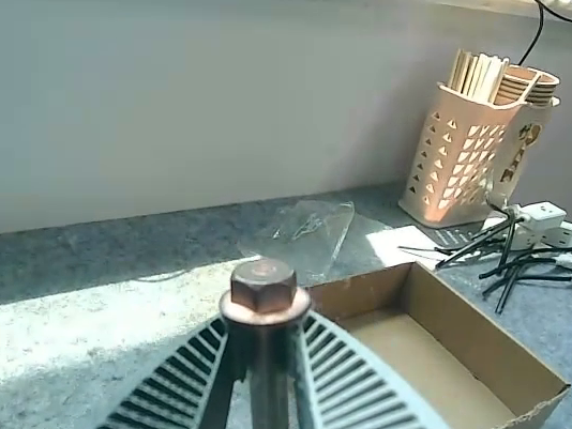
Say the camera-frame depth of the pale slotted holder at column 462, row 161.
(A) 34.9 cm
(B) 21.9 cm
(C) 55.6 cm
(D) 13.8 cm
C

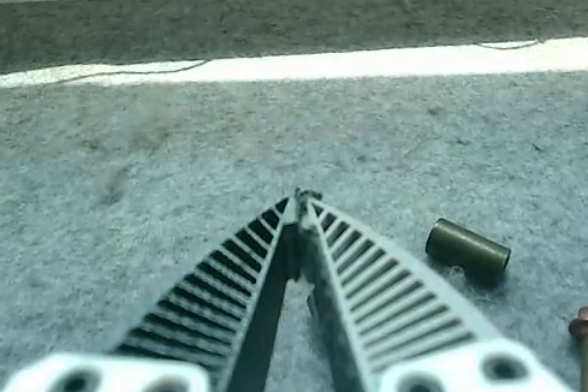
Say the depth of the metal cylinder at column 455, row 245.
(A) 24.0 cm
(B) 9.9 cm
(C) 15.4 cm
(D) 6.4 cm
A

